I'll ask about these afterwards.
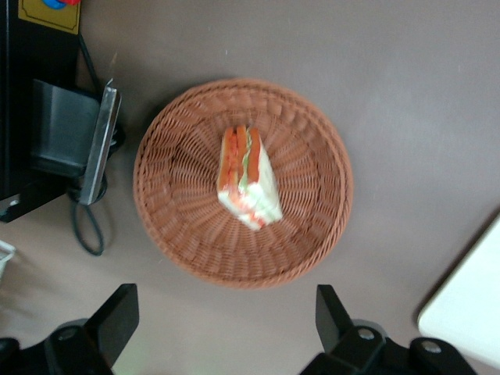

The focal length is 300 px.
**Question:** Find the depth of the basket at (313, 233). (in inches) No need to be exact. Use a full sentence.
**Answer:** The basket at (313, 233) sits 17 inches from the camera.

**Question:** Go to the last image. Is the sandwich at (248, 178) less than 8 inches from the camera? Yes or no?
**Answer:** No.

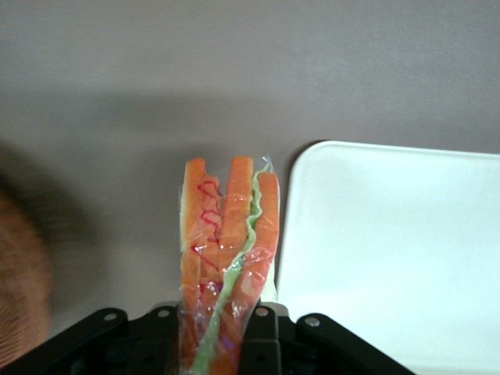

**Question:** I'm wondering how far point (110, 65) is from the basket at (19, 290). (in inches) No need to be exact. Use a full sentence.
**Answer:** The direct distance between the basket at (19, 290) and point (110, 65) works out to 8 inches.

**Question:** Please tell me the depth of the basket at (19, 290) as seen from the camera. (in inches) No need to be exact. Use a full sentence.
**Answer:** The basket at (19, 290) has a depth from the camera of 10 inches.

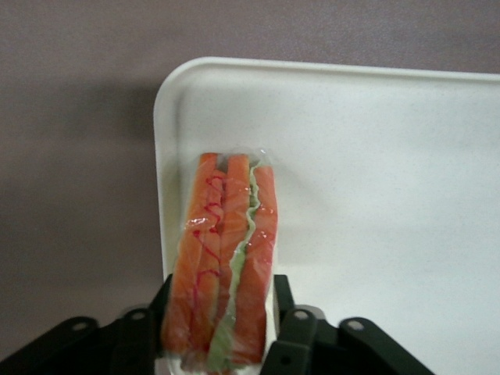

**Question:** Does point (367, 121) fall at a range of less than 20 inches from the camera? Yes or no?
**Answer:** Yes.

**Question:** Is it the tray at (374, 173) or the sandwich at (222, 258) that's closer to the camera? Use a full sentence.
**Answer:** Of the tray at (374, 173) and the sandwich at (222, 258), the lower depth value goes to the sandwich.

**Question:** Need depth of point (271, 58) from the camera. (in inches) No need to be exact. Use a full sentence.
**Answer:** Point (271, 58) appears at a camera distance of 7 inches.

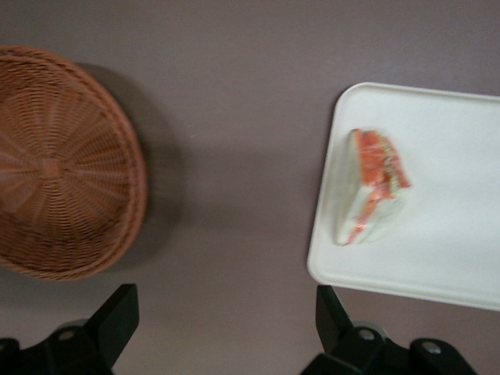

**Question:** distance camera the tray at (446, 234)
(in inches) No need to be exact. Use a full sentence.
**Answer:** In this image, the depth of the tray at (446, 234) is roughly 16 inches.

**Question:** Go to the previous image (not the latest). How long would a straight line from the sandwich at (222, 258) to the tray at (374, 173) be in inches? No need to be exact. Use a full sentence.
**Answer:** Between the sandwich at (222, 258) and the tray at (374, 173), the distance is 5 inches.

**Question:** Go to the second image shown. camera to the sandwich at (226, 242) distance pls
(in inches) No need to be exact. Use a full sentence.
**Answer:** The sandwich at (226, 242) has a depth from the camera of 5 inches.

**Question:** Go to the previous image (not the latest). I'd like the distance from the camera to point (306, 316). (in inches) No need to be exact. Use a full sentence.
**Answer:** Point (306, 316) sits 4 inches from the camera.

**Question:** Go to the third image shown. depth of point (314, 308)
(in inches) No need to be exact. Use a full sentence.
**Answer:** The depth at point (314, 308) is 9 inches.

